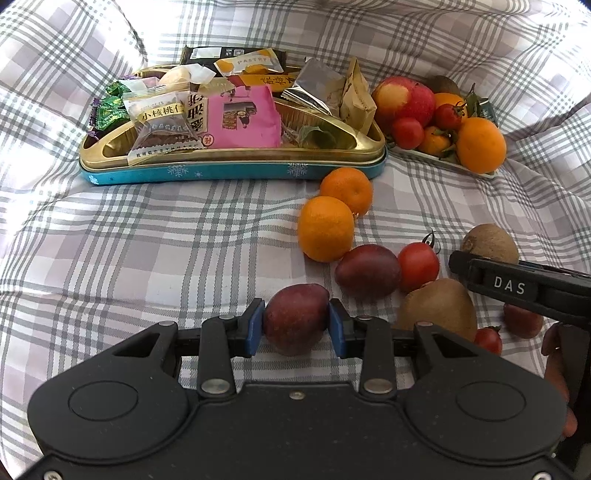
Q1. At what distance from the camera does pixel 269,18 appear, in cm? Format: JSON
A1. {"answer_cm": 27.9}

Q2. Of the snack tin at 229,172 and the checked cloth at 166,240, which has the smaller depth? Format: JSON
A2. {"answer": "checked cloth"}

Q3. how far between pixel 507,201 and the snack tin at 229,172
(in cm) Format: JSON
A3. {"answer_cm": 33.8}

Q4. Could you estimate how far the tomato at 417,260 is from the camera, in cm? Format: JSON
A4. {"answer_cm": 17.7}

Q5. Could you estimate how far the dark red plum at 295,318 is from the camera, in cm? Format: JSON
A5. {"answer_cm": 13.1}

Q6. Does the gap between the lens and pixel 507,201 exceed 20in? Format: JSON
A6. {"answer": false}

